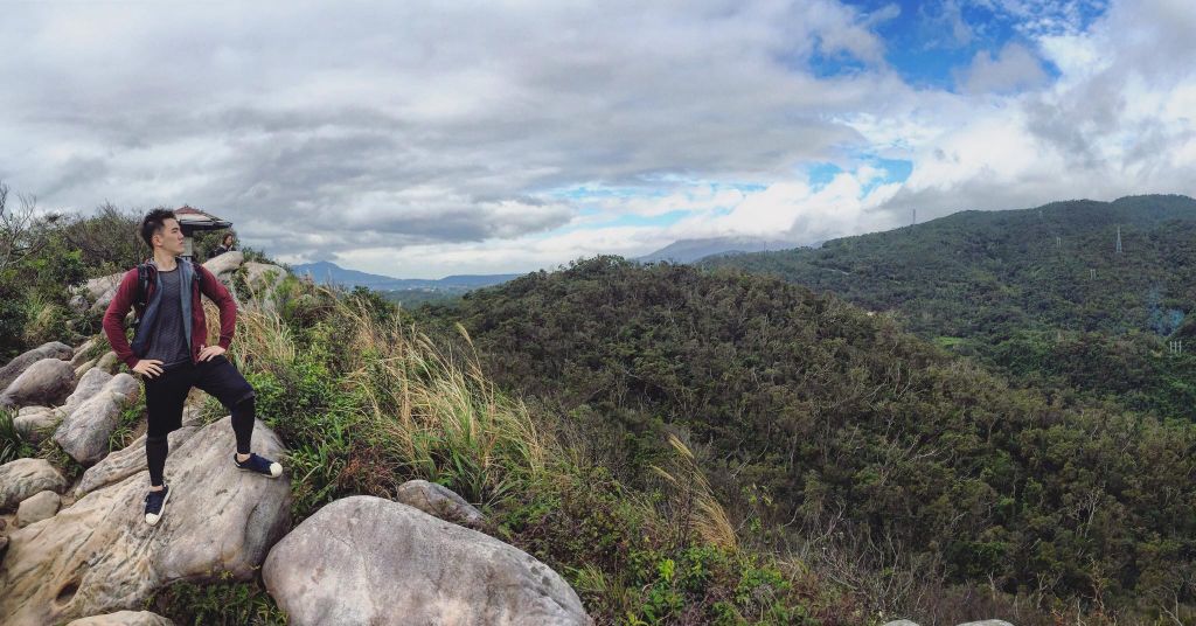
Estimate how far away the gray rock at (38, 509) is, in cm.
404.7
